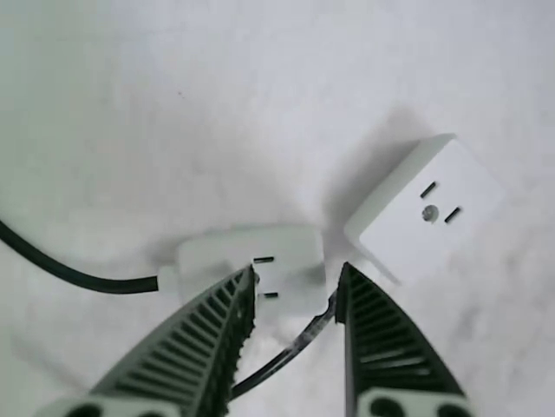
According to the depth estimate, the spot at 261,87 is 0.135 m from the camera.
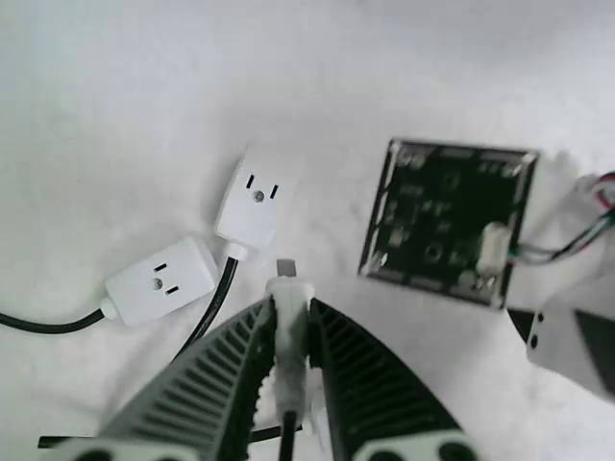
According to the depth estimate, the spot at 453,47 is 0.207 m from the camera.
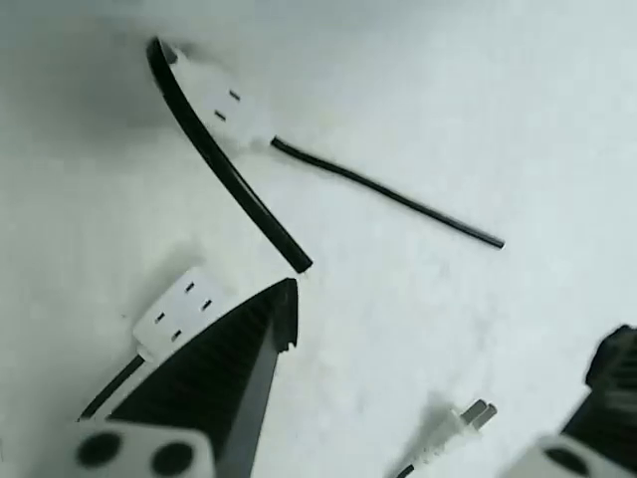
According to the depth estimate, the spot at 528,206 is 0.250 m from the camera.
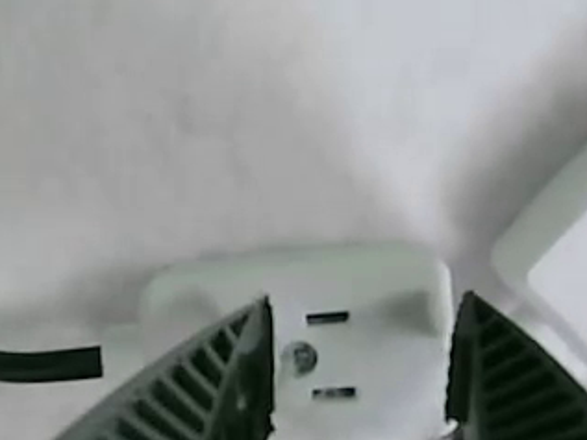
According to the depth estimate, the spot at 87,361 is 0.140 m from the camera.
